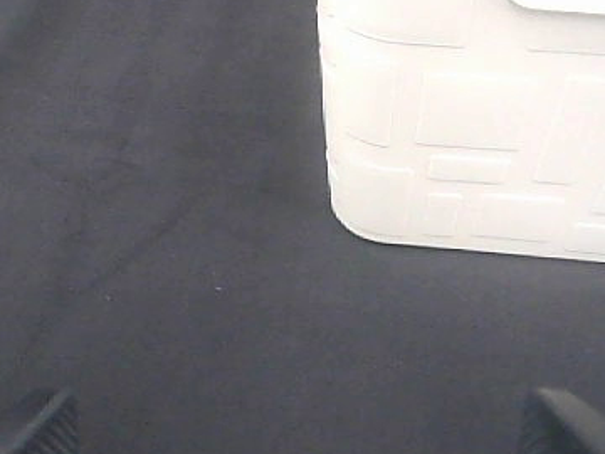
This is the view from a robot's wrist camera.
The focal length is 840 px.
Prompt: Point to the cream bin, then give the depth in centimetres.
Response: [563, 95], 34.4 centimetres

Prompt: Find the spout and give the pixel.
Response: can't see any spout

